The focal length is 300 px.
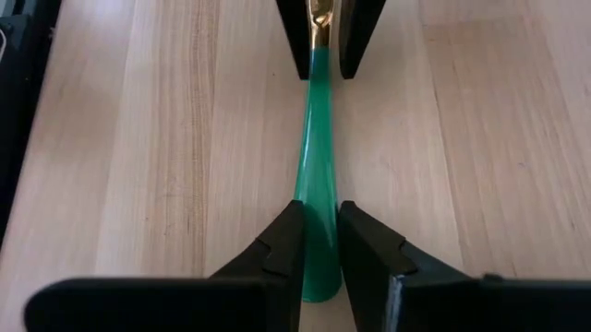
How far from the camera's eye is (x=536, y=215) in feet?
0.331

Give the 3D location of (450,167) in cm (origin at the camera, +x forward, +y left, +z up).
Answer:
(10.8, -5.6, 0.0)

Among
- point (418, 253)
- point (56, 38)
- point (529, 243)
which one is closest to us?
point (418, 253)

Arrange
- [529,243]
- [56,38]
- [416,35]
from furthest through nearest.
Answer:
1. [56,38]
2. [416,35]
3. [529,243]

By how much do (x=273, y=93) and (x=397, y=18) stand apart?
60mm

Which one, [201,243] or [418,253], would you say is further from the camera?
[201,243]

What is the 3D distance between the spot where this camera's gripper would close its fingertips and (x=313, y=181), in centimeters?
1.4

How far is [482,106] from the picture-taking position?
112mm

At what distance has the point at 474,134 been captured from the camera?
0.360ft

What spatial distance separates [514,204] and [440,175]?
0.084 ft

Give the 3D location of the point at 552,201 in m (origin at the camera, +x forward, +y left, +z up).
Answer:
(0.101, -0.087, -0.012)

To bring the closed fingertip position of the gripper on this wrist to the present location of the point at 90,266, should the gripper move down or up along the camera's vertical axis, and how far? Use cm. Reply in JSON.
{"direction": "down", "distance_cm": 2.0}

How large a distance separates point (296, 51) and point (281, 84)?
0.054 feet

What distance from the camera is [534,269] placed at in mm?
97

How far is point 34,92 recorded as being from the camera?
13.9 cm

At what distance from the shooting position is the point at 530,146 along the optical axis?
0.350 ft

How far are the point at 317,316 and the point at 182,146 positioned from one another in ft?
0.268

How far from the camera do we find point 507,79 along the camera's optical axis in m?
0.113

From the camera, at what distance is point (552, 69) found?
0.112 meters

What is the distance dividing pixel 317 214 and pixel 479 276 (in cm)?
5.7

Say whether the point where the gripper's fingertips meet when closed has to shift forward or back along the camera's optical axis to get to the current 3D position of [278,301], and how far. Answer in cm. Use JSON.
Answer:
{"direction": "back", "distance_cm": 7.4}

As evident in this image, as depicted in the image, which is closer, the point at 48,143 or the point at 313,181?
the point at 313,181

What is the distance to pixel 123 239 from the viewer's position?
116 mm

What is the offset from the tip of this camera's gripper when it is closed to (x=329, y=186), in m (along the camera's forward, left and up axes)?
(-0.001, -0.002, 0.011)

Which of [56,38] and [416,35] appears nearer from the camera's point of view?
[416,35]

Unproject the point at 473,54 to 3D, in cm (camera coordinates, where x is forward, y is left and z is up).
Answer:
(11.7, -7.0, 4.3)

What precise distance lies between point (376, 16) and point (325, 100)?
1.32 inches
